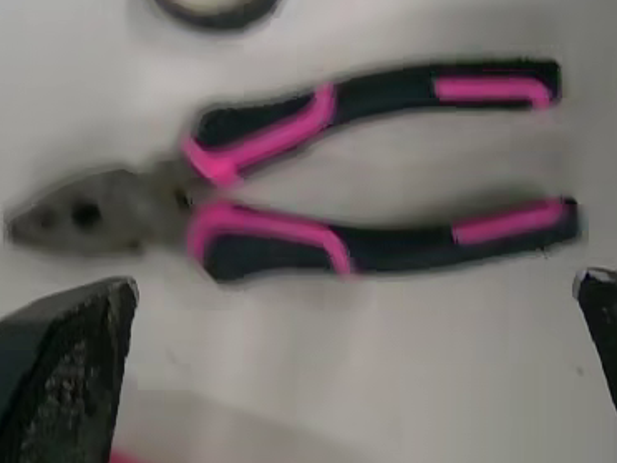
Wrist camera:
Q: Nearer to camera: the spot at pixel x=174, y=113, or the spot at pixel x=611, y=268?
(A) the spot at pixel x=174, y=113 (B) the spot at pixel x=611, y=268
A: (B) the spot at pixel x=611, y=268
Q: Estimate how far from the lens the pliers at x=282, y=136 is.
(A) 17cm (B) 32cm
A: (A) 17cm
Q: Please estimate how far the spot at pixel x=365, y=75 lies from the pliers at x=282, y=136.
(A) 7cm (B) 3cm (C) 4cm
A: (B) 3cm
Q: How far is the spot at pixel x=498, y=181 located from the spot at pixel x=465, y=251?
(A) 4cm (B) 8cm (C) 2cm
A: (C) 2cm
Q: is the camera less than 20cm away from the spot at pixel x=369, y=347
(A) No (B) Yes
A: (B) Yes
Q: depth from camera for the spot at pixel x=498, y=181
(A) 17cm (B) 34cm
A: (A) 17cm
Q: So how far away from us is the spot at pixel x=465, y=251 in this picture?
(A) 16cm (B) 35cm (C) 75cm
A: (A) 16cm
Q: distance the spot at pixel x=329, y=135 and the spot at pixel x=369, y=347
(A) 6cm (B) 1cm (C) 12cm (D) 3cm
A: (A) 6cm
